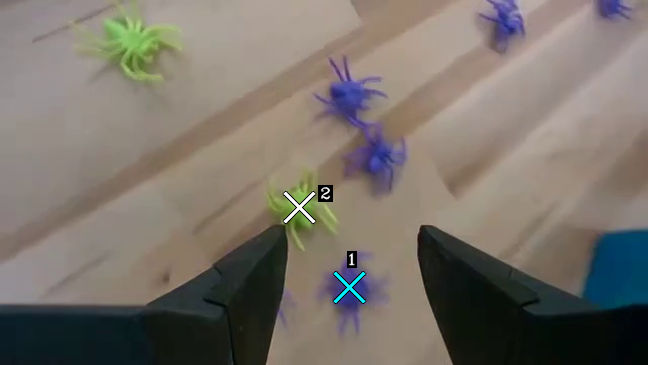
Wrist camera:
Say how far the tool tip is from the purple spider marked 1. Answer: I'd put it at 4.5 centimeters.
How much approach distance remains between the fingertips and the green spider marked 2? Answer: 3.1 centimeters more.
